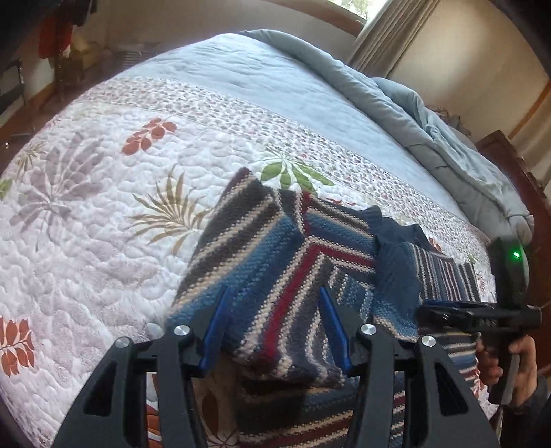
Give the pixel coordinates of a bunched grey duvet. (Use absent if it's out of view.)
(396, 113)
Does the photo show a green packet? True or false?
False
